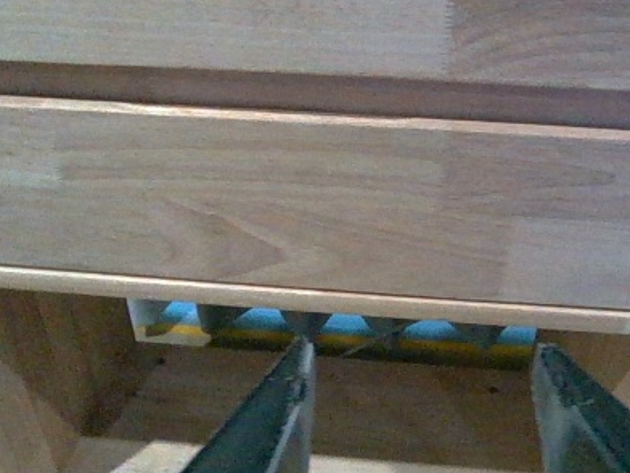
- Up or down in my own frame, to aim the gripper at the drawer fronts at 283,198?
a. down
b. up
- a
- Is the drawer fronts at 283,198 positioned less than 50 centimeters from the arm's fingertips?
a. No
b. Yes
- b
